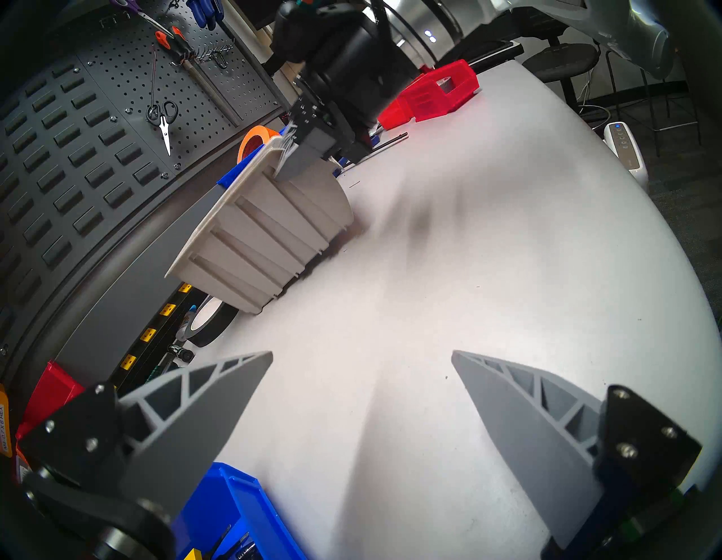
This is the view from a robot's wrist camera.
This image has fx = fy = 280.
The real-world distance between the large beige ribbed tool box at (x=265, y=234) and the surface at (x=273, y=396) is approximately 17 cm.
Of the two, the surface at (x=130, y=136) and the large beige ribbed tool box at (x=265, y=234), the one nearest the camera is the large beige ribbed tool box at (x=265, y=234).
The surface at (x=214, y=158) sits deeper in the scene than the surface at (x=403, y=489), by 46 cm.
